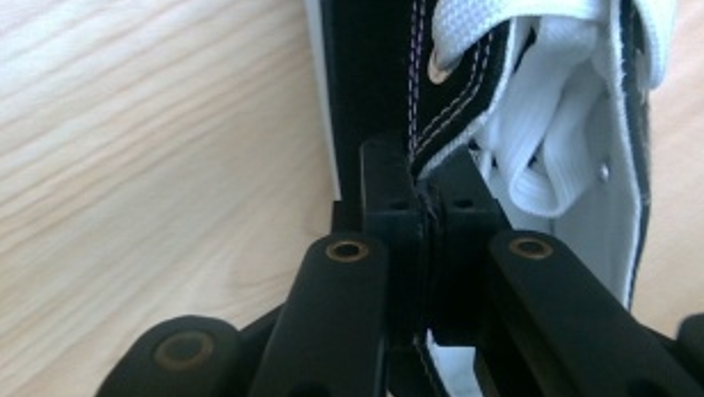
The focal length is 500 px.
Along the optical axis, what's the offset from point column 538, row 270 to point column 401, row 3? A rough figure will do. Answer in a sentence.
Seen from the camera, point column 401, row 3 lies further off than point column 538, row 270 by about 4 centimetres.
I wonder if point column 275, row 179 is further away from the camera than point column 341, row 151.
yes
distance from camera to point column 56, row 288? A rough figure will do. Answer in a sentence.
From where the picture was taken, point column 56, row 288 is about 16 centimetres away.
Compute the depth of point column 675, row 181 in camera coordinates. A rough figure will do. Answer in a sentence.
The range from the camera to point column 675, row 181 is 18 centimetres.
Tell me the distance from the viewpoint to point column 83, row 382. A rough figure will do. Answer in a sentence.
From where the picture was taken, point column 83, row 382 is about 17 centimetres away.
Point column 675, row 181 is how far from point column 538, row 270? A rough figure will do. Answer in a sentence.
The 3D distance between point column 538, row 270 and point column 675, row 181 comes to 15 centimetres.
